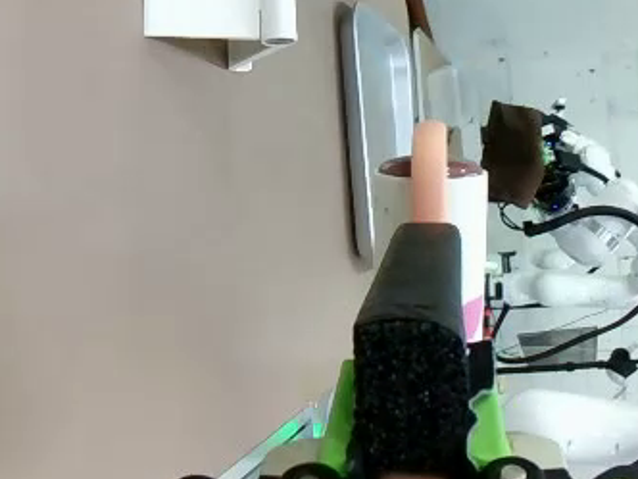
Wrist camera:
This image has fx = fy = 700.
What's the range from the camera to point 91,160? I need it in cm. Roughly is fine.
41 cm
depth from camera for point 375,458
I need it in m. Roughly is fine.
0.11 m
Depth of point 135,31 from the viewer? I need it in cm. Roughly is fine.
45 cm
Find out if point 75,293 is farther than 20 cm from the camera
yes
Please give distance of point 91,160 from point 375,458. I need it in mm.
343 mm
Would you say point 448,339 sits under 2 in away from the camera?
no
